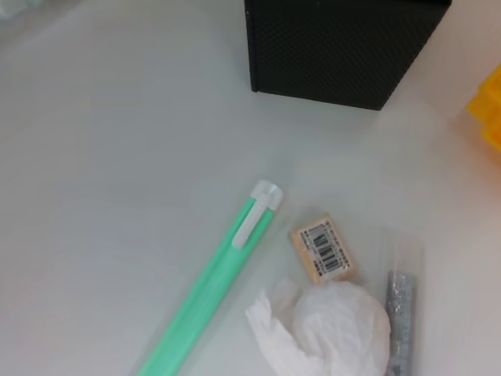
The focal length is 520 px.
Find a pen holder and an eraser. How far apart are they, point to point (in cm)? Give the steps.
Pen holder: at (344, 35), depth: about 20.6 cm
Eraser: at (323, 249), depth: about 25.3 cm
Gap in the image plane: about 9.1 cm
Depth gap = 25.3 - 20.6 = 4.7 cm
Distance = sqrt(gap in the image plane^2 + depth gap^2) = sqrt(9.1^2 + 4.7^2) = 10.2 cm
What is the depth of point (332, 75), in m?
0.245
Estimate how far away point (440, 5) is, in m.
0.177
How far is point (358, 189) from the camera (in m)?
0.270
